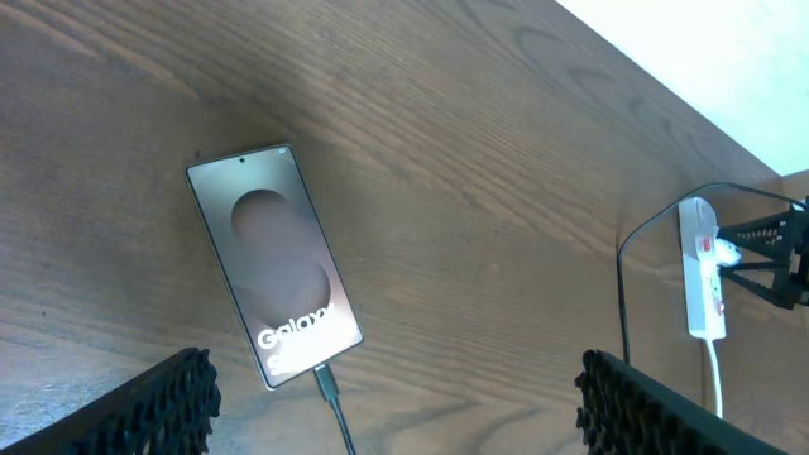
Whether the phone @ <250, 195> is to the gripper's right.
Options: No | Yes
No

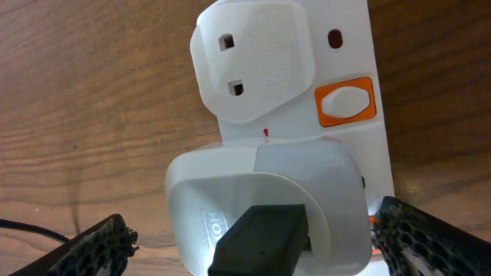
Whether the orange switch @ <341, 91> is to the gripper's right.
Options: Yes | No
Yes

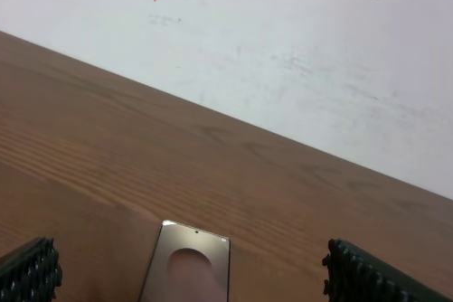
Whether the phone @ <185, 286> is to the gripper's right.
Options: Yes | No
No

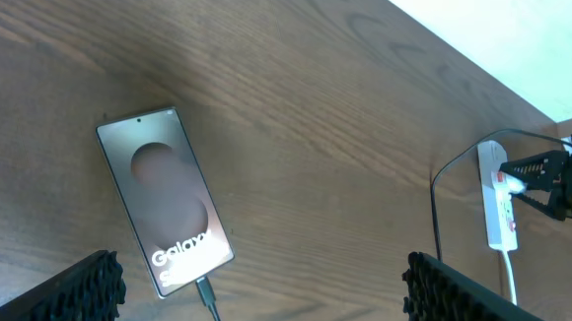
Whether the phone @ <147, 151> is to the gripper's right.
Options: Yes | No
No

